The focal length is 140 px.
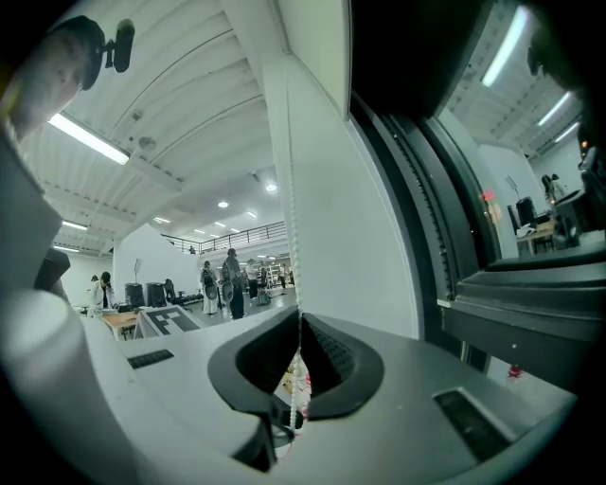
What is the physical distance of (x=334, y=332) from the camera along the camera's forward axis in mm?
73

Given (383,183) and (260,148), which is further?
(260,148)

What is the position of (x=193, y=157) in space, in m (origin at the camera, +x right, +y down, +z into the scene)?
(-1.387, -1.098, 1.458)

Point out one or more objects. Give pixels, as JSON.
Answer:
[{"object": "chain", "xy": [295, 241]}]

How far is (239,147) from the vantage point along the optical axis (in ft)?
5.039

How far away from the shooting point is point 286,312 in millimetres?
93

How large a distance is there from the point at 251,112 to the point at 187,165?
116.9cm

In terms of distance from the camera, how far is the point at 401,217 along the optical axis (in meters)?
0.251

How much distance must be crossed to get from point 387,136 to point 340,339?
381mm

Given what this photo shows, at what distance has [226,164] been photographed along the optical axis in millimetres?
1676

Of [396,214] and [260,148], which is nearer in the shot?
[396,214]

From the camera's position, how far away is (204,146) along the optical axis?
1359 millimetres

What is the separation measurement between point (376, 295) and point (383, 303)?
0.078ft

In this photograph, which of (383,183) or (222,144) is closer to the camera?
(383,183)

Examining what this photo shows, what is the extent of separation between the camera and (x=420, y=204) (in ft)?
0.718

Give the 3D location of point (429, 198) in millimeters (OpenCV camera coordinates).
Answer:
(236, -79, 203)

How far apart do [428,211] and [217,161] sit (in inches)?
88.36

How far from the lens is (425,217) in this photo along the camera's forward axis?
0.703ft
